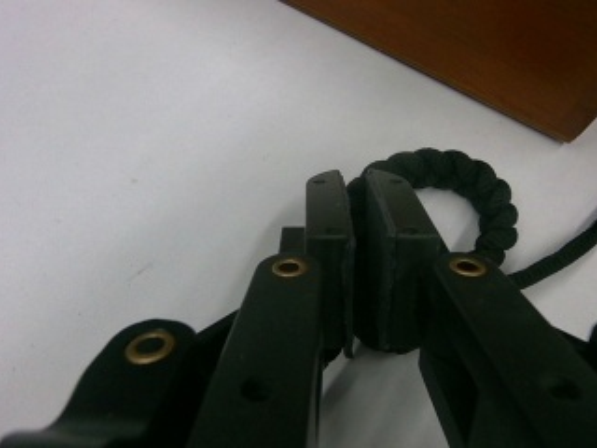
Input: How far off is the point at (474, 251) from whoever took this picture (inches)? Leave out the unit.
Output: 3.9
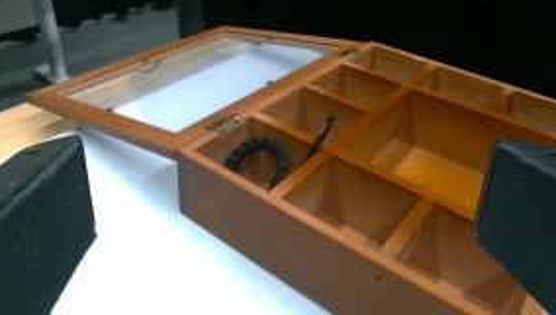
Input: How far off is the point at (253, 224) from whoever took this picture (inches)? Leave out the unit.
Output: 9.4
